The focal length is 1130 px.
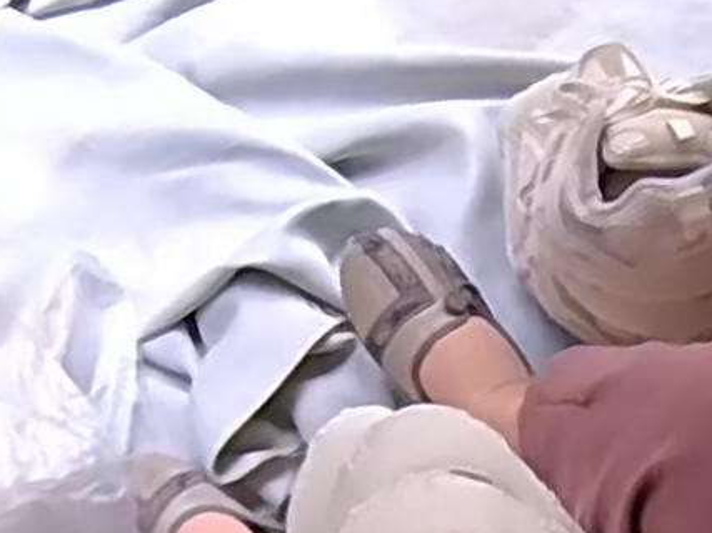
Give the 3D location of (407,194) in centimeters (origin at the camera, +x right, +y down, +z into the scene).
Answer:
(4.2, -5.8, 89.9)

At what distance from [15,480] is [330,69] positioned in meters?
0.43

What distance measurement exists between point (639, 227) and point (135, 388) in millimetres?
429

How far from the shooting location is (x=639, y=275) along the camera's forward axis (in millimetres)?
624

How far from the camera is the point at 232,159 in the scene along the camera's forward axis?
0.92 metres

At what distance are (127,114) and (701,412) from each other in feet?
2.25

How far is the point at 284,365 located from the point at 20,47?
417mm

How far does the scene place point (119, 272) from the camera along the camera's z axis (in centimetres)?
91.3

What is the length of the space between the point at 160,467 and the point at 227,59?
1.229 ft

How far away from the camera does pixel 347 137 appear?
920 mm

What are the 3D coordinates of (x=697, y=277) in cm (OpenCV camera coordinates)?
(19.0, 0.7, 61.6)

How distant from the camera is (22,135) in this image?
3.121ft

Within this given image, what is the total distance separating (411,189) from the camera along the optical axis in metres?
0.90

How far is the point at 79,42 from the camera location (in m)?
1.02

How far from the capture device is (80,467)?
0.71 m

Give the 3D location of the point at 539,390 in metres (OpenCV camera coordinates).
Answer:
(0.087, 0.058, 0.535)

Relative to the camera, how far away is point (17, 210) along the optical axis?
0.92 meters
